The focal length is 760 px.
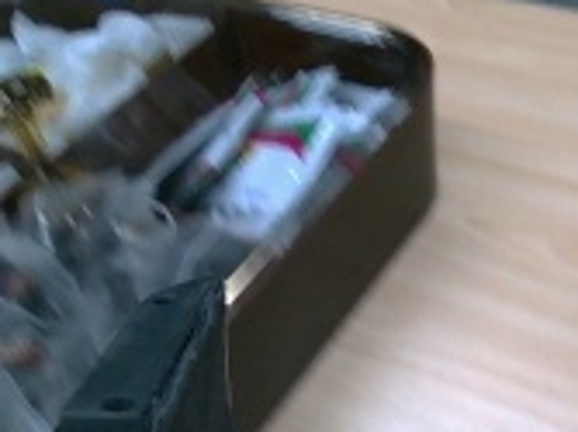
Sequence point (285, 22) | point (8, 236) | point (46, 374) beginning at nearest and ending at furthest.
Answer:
point (46, 374)
point (8, 236)
point (285, 22)

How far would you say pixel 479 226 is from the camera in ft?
1.052

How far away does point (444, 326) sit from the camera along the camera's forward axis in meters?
0.284

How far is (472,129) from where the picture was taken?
370 millimetres

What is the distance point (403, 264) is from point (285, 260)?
86 millimetres

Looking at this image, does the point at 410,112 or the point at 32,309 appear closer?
the point at 32,309

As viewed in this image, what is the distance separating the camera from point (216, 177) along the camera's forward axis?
303 millimetres

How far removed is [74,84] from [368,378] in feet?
0.638

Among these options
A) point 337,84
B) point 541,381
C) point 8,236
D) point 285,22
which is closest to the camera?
point 541,381

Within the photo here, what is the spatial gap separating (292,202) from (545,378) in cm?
11.2

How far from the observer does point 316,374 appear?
0.278 meters

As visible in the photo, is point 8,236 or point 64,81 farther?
point 64,81

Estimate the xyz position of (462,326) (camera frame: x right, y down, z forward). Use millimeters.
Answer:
(67, 43, 283)

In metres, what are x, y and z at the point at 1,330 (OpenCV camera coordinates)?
(-0.093, 0.038, 0.252)

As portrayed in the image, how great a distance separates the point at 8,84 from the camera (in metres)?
0.366

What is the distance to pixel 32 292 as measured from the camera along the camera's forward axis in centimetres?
26.3

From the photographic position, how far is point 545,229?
0.313 metres

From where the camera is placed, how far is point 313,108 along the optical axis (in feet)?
1.035

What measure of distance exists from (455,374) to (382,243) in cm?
6.1

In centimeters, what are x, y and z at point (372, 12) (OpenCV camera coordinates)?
(5.2, -12.5, 47.1)

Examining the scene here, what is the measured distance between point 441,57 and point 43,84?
0.209 meters

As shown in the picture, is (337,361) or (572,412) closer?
(572,412)

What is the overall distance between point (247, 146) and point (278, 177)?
29 mm
